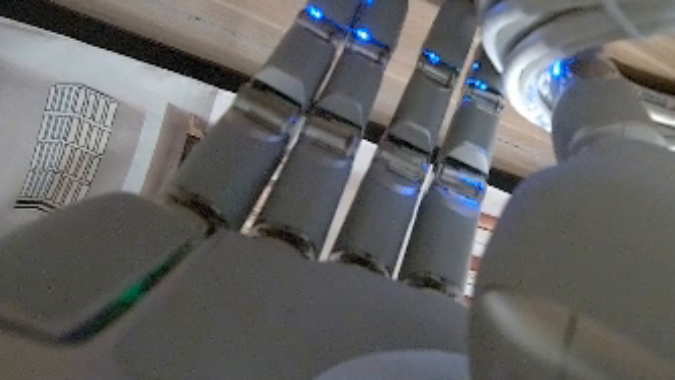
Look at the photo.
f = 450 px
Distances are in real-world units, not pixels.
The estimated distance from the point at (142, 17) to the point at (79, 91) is 16 centimeters.
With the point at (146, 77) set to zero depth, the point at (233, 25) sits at -22 centimeters.
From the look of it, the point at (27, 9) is 54 centimeters from the camera.
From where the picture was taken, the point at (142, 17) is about 43 centimeters away.
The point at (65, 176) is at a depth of 57 centimeters.
